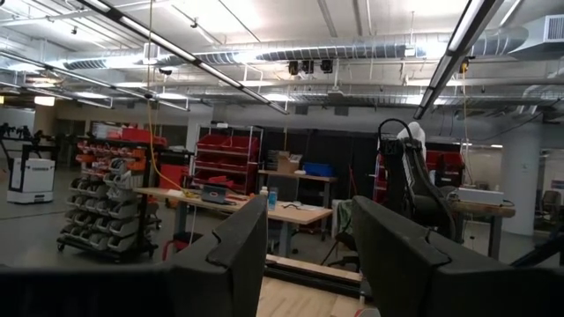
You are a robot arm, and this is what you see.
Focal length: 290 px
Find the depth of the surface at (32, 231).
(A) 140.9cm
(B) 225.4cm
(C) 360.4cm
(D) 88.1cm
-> C
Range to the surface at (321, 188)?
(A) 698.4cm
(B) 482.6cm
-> B
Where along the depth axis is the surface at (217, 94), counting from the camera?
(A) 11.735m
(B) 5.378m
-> B
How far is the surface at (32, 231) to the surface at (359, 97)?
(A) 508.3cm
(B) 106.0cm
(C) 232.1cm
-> A
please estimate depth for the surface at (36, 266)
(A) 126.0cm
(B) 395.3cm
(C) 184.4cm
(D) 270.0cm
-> D
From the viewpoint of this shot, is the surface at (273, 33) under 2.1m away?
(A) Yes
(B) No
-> B
